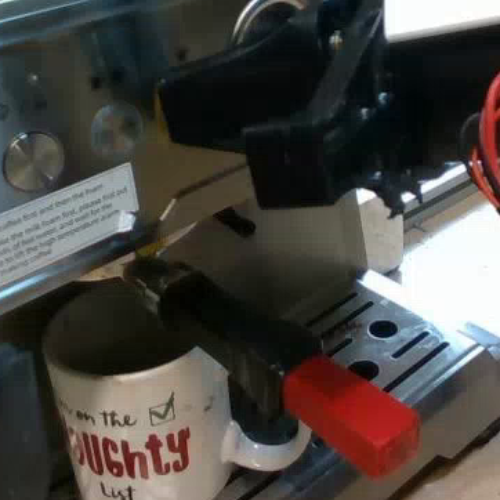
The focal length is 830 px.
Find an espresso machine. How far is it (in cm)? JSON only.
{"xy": [28, 166], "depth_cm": 26.5}
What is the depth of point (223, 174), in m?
0.325
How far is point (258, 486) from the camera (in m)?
0.425
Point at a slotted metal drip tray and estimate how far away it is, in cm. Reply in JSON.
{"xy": [452, 375], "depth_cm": 48.8}
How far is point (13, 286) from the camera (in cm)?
27.6
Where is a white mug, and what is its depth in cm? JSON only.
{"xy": [154, 435], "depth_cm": 37.8}
